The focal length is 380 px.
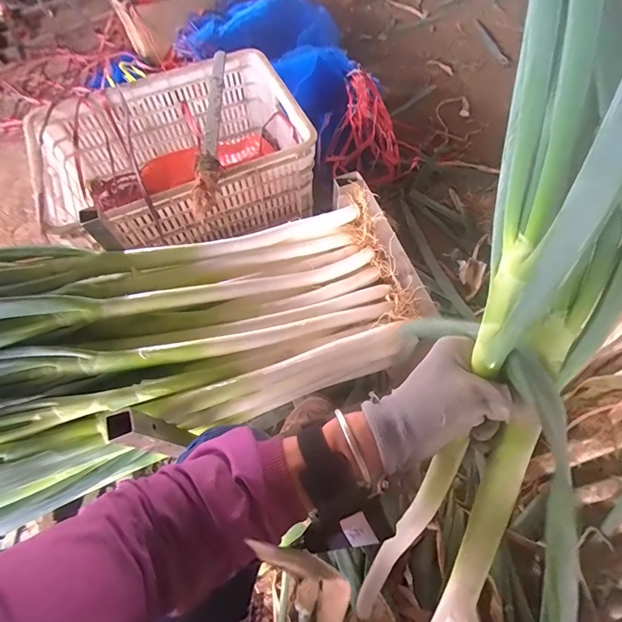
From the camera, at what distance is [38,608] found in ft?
0.616

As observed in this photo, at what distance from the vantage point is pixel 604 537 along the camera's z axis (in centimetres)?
59.5

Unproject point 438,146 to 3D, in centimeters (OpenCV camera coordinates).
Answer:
(34.2, -44.0, 102.1)

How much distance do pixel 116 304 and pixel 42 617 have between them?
338 millimetres

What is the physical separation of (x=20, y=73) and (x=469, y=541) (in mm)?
1443

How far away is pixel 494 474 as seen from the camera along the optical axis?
0.292m

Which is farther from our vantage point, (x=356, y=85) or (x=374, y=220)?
(x=356, y=85)

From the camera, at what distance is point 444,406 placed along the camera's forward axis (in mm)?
280

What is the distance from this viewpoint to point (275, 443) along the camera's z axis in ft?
0.994

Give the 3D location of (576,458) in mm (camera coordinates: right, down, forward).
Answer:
(443, 247, 637)

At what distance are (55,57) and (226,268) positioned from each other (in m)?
1.071

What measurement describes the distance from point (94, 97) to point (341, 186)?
55.8 centimetres

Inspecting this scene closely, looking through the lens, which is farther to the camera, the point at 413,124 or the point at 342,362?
the point at 413,124

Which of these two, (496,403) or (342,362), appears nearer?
(496,403)

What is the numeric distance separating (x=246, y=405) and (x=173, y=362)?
0.379 ft

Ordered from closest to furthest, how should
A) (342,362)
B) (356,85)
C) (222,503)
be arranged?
(222,503) < (342,362) < (356,85)

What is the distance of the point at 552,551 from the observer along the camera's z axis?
0.794 ft

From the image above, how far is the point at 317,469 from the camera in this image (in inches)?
11.14

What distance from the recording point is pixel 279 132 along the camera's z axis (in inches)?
36.78

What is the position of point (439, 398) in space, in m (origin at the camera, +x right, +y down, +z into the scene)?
(0.095, 0.065, 0.282)

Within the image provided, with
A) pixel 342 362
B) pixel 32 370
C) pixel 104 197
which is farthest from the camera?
pixel 104 197

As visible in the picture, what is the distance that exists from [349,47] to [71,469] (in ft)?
4.684

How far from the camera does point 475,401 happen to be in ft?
0.896
